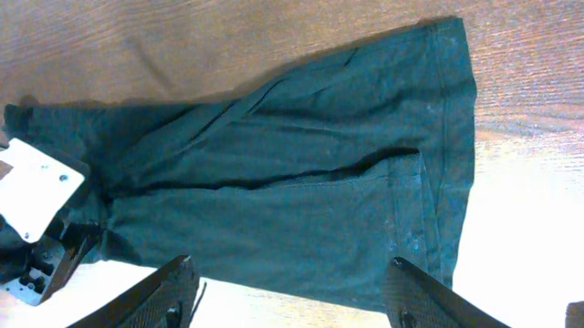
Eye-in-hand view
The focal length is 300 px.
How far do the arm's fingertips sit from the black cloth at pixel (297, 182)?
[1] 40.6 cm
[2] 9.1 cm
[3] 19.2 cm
[3]

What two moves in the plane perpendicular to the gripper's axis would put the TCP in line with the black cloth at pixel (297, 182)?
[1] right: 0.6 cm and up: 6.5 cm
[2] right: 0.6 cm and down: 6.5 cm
[2]

